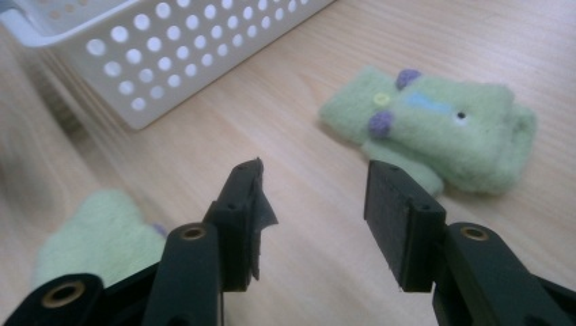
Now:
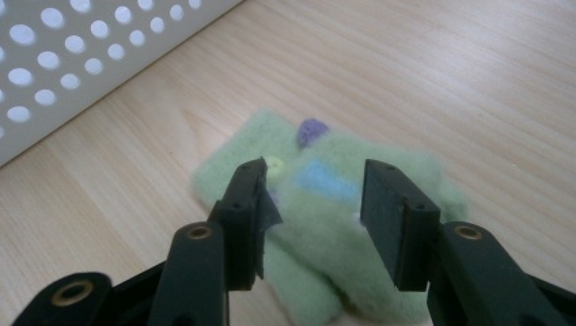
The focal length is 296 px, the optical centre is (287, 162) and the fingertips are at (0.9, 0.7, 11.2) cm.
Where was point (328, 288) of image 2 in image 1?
[434, 173]
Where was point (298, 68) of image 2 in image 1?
[384, 45]
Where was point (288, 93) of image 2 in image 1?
[379, 61]
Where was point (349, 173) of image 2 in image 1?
[443, 99]
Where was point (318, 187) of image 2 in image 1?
[421, 106]
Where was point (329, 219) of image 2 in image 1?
[435, 121]
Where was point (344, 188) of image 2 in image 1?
[440, 107]
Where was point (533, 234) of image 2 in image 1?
out of view
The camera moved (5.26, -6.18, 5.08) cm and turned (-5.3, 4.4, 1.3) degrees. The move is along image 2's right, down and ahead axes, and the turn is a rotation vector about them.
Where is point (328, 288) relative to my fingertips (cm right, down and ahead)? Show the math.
Match in image 1: (434, 173)
Lens distortion: small
With the camera's turn undone = (434, 173) rotated by (5.3, -4.4, -1.3) degrees = (407, 143)
Disparity in y = 143 - 288 = -145 px
Pixels from centre = 143 - 162 = -19 px
Depth = (focal length * move down - pixels from centre * move ahead) / disparity = (296 * (-6.18) - (-19) * 5.08) / (-145) = (-1829.28 - (-96.52)) / (-145) = -1732.76 / (-145) = 12.0 cm
Right of the camera = (x - centre x) * depth / focal length = (328 - 287) * 12.0 / 296 = 1.7 cm
Down from the camera = (y - centre y) * depth / focal length = (288 - 162) * 12.0 / 296 = 5.1 cm
From the fingertips = (right, down, depth) - fingertips = (1.7, 5.1, 12.0) - (0.9, 0.7, 11.2) = (0.8, 4.4, 0.8) cm
Between the fingers? no
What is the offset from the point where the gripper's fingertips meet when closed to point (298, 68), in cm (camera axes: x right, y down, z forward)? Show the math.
Match in image 1: (384, 45)
Lens distortion: small
With the camera's turn undone = (384, 45) rotated by (5.3, -4.4, -1.3) degrees = (360, 13)
Disparity in x = 360 - 298 = 62 px
Pixels from centre = 360 - 287 = 73 px
Depth = (focal length * move right - pixels from centre * move ahead) / disparity = (296 * 5.26 - 73 * 5.08) / 62 = (1556.96 - 370.84) / 62 = 1186.12 / 62 = 19.1 cm
Right of the camera = (x - centre x) * depth / focal length = (298 - 287) * 19.1 / 296 = 0.7 cm
Down from the camera = (y - centre y) * depth / focal length = (68 - 162) * 19.1 / 296 = -6.1 cm
From the fingertips = (right, down, depth) - fingertips = (0.7, -6.1, 19.1) - (0.9, 0.7, 11.2) = (-0.2, -6.8, 7.9) cm
Between the fingers? no
